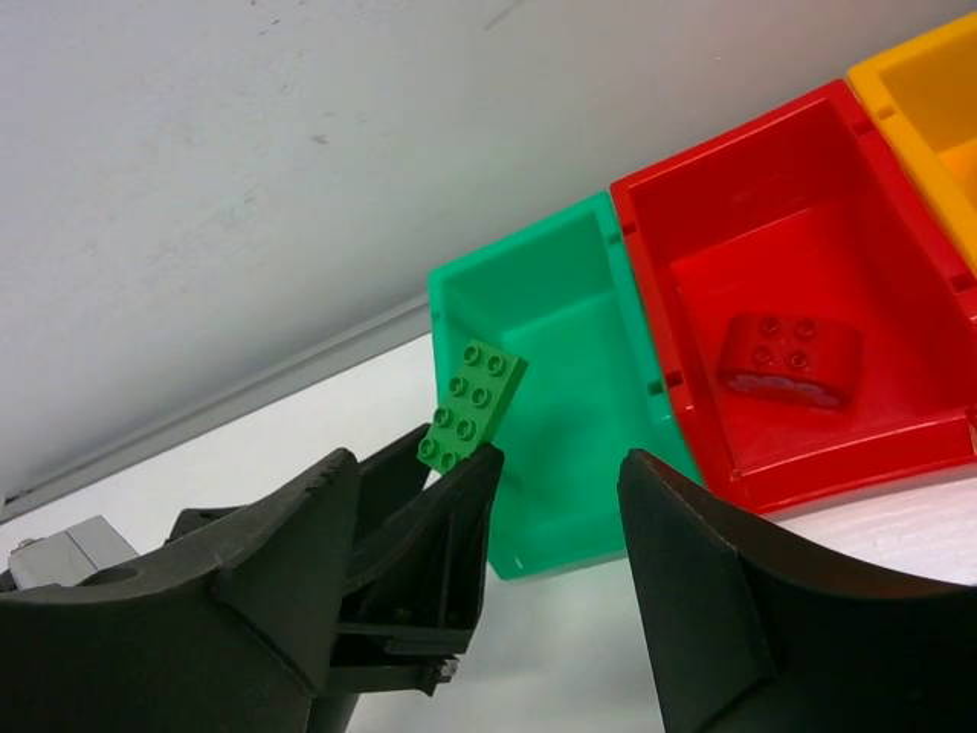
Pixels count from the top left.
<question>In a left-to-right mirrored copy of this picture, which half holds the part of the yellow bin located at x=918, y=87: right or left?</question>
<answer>Left</answer>
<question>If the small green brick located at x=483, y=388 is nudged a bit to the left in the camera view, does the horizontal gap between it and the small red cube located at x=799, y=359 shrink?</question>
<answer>No</answer>
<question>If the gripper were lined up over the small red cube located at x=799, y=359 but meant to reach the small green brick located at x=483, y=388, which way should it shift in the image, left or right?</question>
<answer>Left</answer>
